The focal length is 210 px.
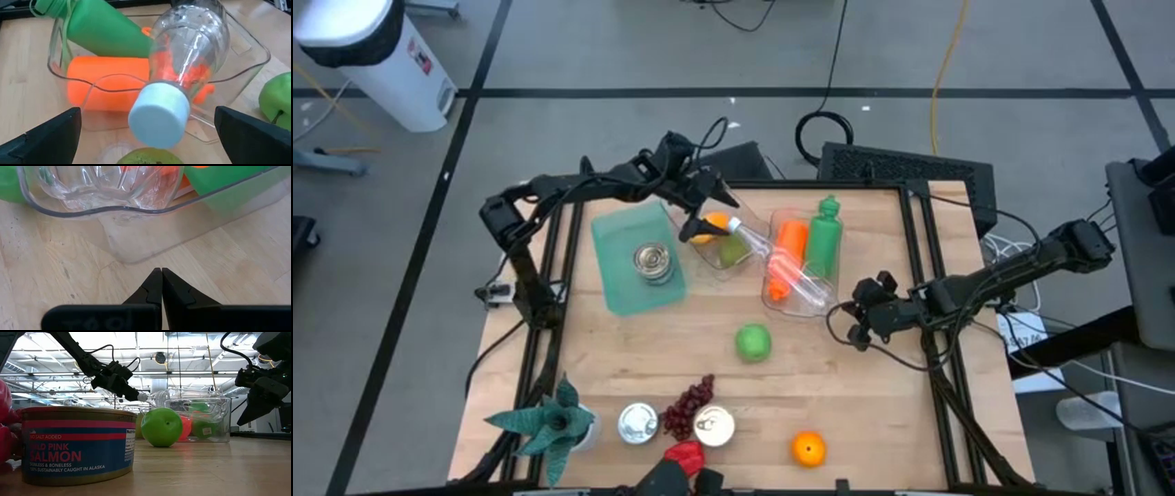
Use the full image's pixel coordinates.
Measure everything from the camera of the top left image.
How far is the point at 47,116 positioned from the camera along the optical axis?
0.920 ft

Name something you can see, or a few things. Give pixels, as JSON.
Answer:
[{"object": "clear plastic bottle", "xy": [188, 44]}]

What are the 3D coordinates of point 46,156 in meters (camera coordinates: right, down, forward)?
(-0.035, 0.026, 0.070)

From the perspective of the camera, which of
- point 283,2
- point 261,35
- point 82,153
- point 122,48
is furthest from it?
point 283,2

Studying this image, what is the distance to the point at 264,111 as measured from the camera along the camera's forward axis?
299 millimetres

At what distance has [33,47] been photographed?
0.384 m

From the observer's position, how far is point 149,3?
547 millimetres

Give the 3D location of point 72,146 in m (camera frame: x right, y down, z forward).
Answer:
(-0.034, 0.030, 0.093)

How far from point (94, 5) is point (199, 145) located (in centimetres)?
22.8

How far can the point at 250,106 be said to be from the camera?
0.333 meters

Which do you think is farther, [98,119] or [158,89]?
[98,119]

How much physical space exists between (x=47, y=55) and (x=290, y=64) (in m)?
0.469

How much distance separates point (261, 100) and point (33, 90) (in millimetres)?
336

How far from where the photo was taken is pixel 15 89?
0.308 metres

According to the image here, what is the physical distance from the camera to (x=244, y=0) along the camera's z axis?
2.052 ft

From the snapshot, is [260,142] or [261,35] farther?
[261,35]

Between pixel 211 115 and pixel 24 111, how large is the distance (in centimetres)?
27.2

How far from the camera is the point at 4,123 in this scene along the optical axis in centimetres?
26.6
